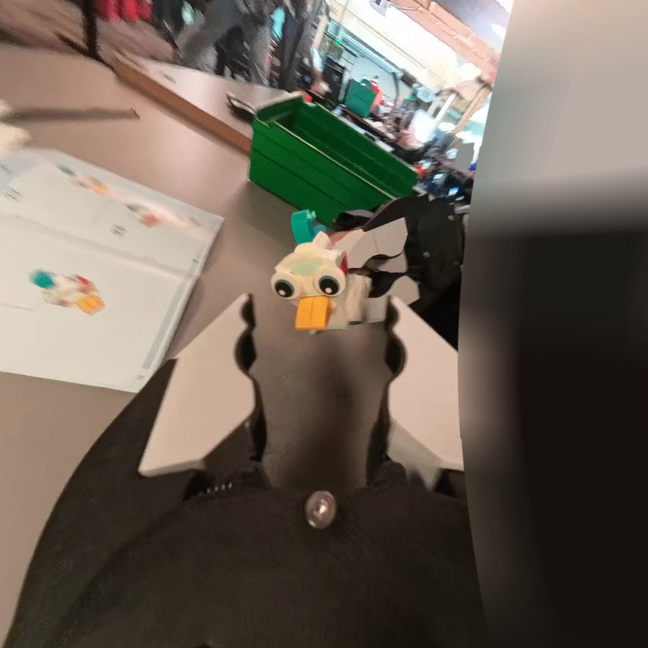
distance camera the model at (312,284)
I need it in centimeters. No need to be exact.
13 centimeters
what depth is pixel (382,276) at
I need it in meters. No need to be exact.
0.23 meters
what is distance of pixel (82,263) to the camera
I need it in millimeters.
203 millimeters
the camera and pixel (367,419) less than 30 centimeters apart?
yes
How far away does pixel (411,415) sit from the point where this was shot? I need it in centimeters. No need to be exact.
7 centimeters
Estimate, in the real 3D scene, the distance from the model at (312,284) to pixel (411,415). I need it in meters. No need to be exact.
0.08 meters
